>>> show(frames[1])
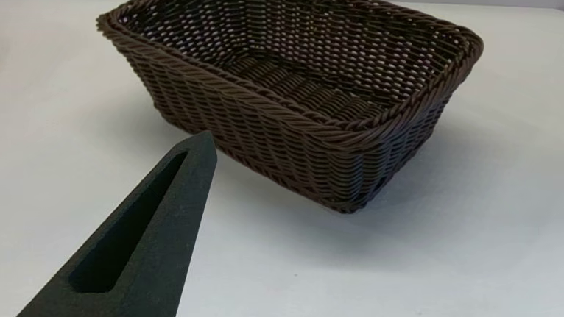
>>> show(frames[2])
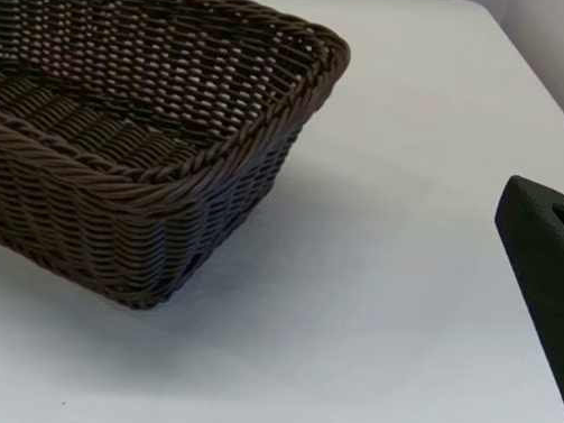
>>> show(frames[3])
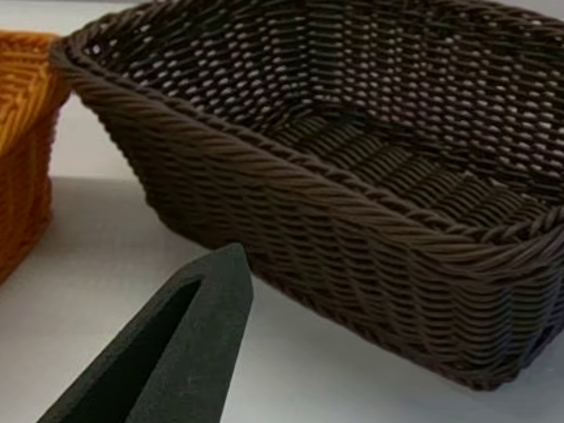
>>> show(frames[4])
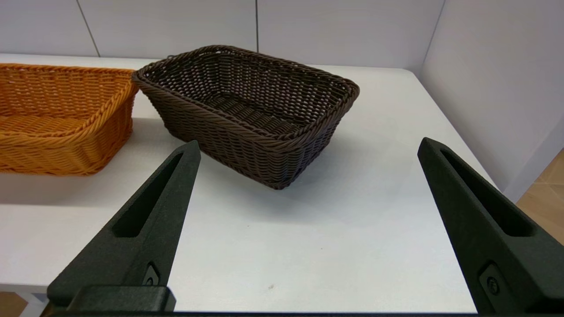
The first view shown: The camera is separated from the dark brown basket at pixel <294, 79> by 0.518 meters.
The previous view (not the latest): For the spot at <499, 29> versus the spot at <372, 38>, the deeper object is the spot at <372, 38>.
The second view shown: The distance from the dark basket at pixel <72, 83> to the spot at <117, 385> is 0.258 meters.
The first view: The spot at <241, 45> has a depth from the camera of 0.559 meters.
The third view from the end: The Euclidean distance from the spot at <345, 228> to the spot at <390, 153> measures 0.098 meters.
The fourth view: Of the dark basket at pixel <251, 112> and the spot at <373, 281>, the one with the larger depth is the dark basket at pixel <251, 112>.
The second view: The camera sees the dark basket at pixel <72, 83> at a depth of 0.508 meters.
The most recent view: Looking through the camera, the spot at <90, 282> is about 0.065 meters away.
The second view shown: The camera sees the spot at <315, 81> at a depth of 0.390 meters.
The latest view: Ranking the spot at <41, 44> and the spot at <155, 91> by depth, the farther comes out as the spot at <41, 44>.
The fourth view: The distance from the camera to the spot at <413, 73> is 0.711 meters.
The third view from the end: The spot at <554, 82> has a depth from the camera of 0.675 meters.
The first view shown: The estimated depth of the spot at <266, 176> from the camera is 0.421 meters.
